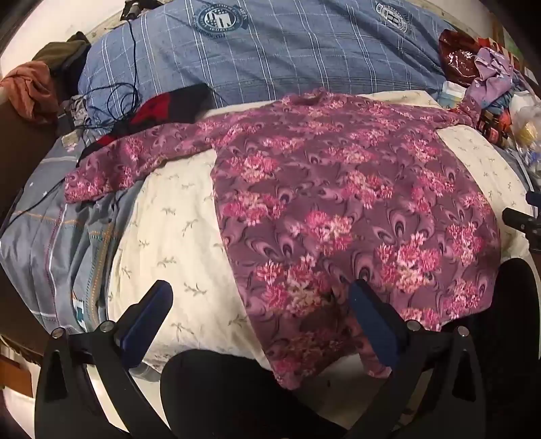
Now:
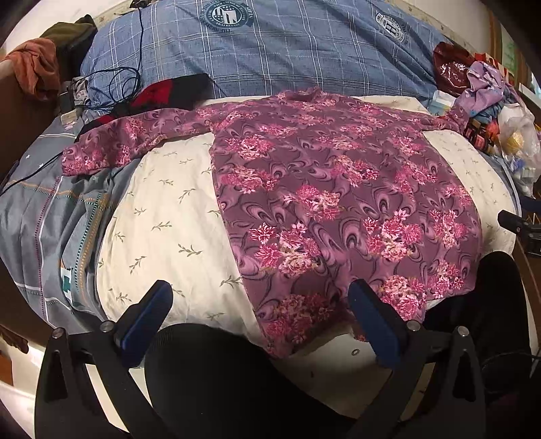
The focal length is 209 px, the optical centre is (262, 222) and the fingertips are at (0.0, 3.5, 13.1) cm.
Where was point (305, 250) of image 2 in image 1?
[314, 286]
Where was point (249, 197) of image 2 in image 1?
[253, 230]
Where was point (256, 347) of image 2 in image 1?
[267, 372]
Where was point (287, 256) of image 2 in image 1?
[296, 296]
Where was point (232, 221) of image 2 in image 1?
[236, 259]
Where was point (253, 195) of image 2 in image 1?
[258, 227]
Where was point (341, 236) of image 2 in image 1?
[353, 270]
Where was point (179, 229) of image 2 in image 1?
[183, 266]
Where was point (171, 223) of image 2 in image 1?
[175, 259]
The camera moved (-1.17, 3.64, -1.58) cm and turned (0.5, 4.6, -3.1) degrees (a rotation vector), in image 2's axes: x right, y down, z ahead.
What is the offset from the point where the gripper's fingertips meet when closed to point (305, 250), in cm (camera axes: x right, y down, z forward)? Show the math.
Match in image 1: (314, 286)
Lens distortion: too large to triangulate
Depth by eye ≈ 20.0 cm
Right of the camera = (x - centre x) * depth / focal length = (305 - 262) * 20.0 / 209 = 4.1 cm
Down from the camera = (y - centre y) * depth / focal length = (250 - 222) * 20.0 / 209 = 2.7 cm
From the fingertips = (right, down, depth) - fingertips = (4.1, 2.7, 20.0) - (0.0, 3.5, 13.1) = (4.1, -0.8, 6.9) cm
Between the fingers? no
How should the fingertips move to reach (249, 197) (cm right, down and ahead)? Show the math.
Match in image 1: (253, 230)
Lens distortion: small
Without the rotation = (253, 230) rotated by (-0.5, -4.6, 3.1) degrees = (236, 231)
Disparity in y = 231 - 197 = 34 px
Pixels from centre = 231 - 222 = 9 px
Depth = (focal length * move down - pixels from centre * move ahead) / disparity = (209 * 3.64 - 9 * (-1.58)) / 34 = (760.76 - (-14.22)) / 34 = 774.98 / 34 = 22.8 cm
Right of the camera = (x - centre x) * depth / focal length = (249 - 262) * 22.8 / 209 = -1.4 cm
Down from the camera = (y - centre y) * depth / focal length = (197 - 222) * 22.8 / 209 = -2.7 cm
From the fingertips = (right, down, depth) - fingertips = (-1.4, -2.7, 22.8) - (0.0, 3.5, 13.1) = (-1.4, -6.2, 9.7) cm
Between the fingers? no
